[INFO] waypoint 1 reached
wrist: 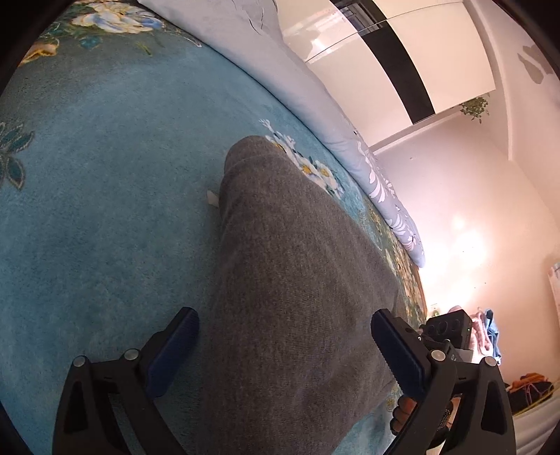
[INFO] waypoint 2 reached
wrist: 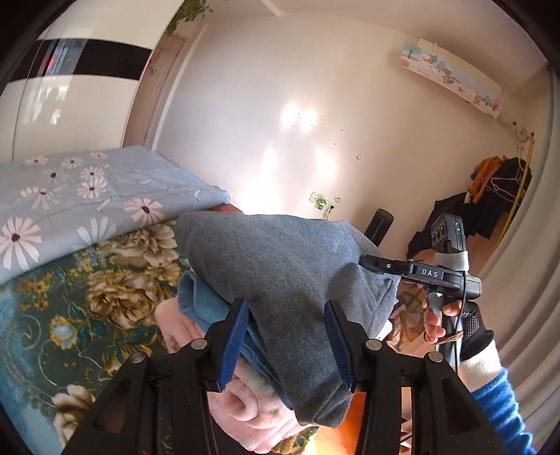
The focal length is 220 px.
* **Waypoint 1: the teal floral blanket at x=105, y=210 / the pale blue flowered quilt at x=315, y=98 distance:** 54.7 centimeters
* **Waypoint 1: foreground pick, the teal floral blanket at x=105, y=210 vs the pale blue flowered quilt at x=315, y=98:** The teal floral blanket
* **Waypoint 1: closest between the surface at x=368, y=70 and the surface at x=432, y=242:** The surface at x=368, y=70
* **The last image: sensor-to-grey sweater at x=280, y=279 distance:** 14.2 centimeters
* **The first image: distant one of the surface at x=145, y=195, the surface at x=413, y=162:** The surface at x=413, y=162
